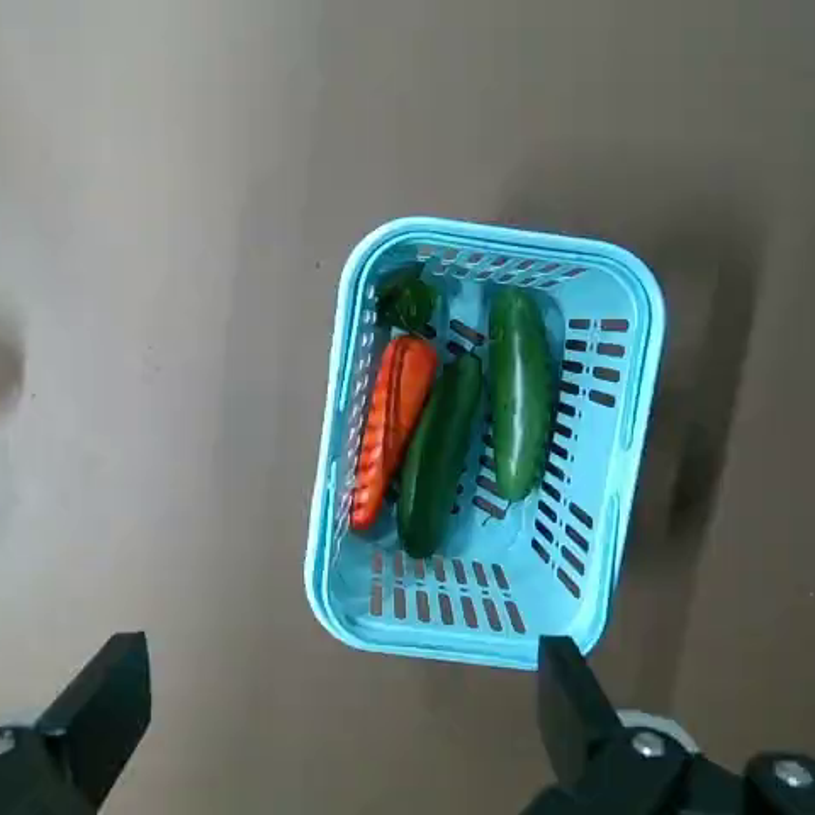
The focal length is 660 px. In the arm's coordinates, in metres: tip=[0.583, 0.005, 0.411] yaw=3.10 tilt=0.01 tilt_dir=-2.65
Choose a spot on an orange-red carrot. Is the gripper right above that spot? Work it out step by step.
Orange-red carrot: at (387, 423)
Going straight down, the gripper lands at: (372, 426)
Offset right in the image ~ 0.013 m
Offset up in the image ~ 0.004 m
Image right, in the arm's axes = (cos(yaw), sin(yaw)) = (cos(3.10), sin(3.10)) = (-0.999, 0.042)
Image up, in the arm's axes = (-sin(yaw), cos(yaw)) = (-0.042, -0.999)
Move = offset right * image right + offset up * image up = 0.013 * (-0.999, 0.042) + 0.004 * (-0.042, -0.999) = (-0.013, -0.003) m
Goal = tip + move = (0.583, 0.005) + (-0.013, -0.003) = (0.570, 0.002) m
Length of the move = sqrt((-0.013)**2 + (-0.003)**2) = 0.013 m
Lined up (within 0.02 m)? 0.013 < 0.02, so yes
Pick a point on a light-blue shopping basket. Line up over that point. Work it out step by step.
Light-blue shopping basket: at (449, 601)
Going straight down, the gripper lands at: (372, 426)
Offset right in the image ~ 0.057 m
Offset up in the image ~ -0.124 m
Image right, in the arm's axes = (cos(yaw), sin(yaw)) = (cos(3.10), sin(3.10)) = (-0.999, 0.042)
Image up, in the arm's axes = (-sin(yaw), cos(yaw)) = (-0.042, -0.999)
Move = offset right * image right + offset up * image up = 0.057 * (-0.999, 0.042) + (-0.124) * (-0.042, -0.999) = (-0.052, 0.126) m
Goal = tip + move = (0.583, 0.005) + (-0.052, 0.126) = (0.531, 0.131) m
Length of the move = sqrt((-0.052)**2 + 0.126**2) = 0.136 m
Lined up to begin with (within 0.02 m)? 0.136 >= 0.02, so no
